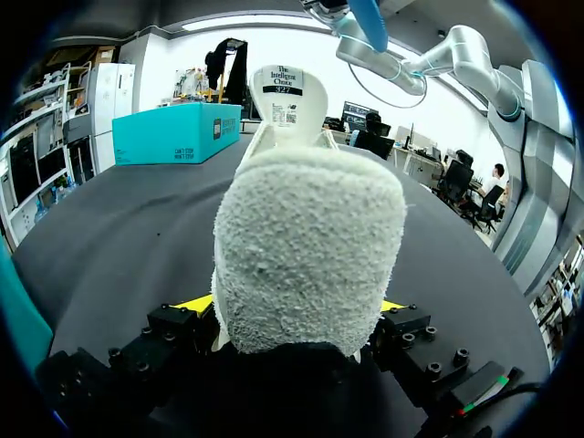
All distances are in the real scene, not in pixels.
direct distance the spot at (308, 80)–the spot at (296, 291)	0.5 feet
direct distance the spot at (373, 85)–the smooth tongue at (290, 97)	11.4 feet
direct distance the spot at (350, 102)–the spot at (338, 66)	2.2 feet
